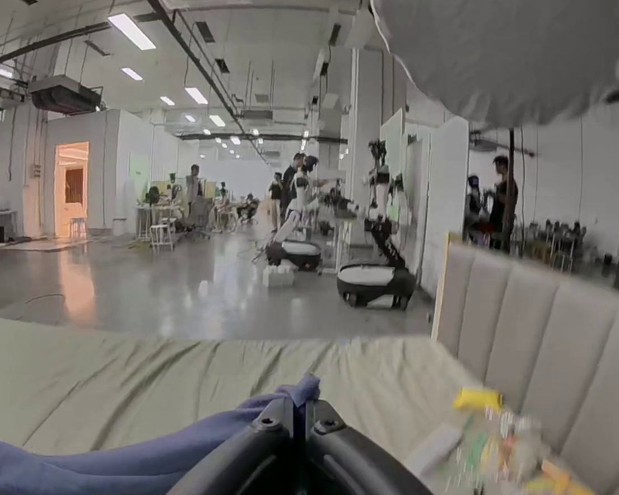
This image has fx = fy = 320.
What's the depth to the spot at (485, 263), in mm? 820mm.
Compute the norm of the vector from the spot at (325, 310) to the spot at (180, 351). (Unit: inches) 69.5in.
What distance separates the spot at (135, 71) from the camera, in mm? 6085mm.
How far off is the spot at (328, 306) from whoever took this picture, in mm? 2604mm.
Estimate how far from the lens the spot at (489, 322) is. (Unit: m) 0.783m.
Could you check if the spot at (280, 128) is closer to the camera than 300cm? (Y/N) N.
